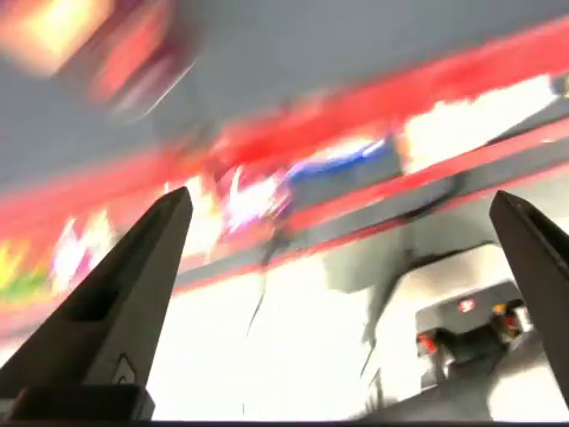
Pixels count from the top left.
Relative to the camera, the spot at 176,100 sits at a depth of 27 cm.
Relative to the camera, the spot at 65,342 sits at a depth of 8 cm.
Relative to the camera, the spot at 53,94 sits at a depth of 28 cm.
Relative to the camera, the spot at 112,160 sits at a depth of 26 cm.
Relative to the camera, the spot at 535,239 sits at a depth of 10 cm.
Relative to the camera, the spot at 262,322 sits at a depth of 113 cm.
